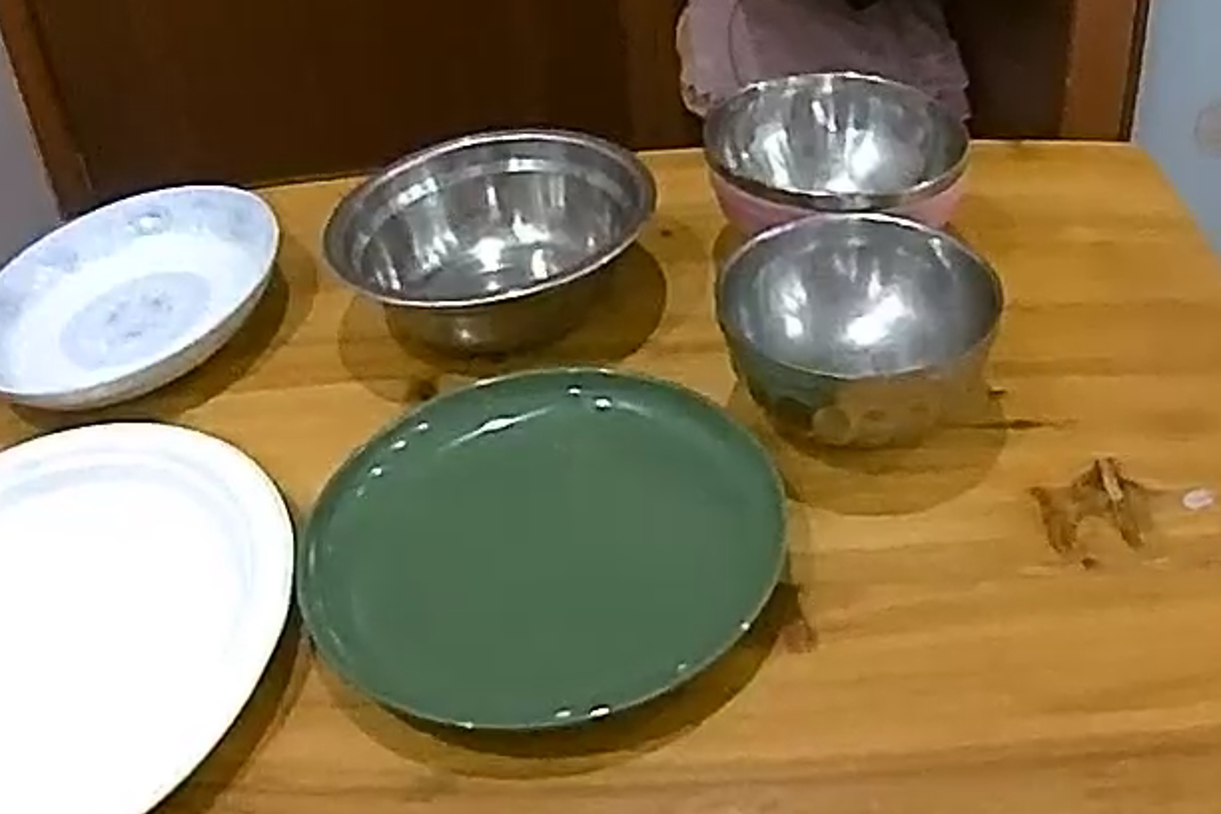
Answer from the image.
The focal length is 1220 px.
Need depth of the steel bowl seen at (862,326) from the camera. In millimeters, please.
484mm

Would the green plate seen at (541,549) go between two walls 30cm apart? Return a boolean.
True

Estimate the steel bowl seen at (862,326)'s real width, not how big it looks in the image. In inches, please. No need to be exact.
4in

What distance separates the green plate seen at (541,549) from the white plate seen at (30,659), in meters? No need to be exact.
0.21m

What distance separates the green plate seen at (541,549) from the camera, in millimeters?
441mm

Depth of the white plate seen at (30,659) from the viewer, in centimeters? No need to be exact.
42cm

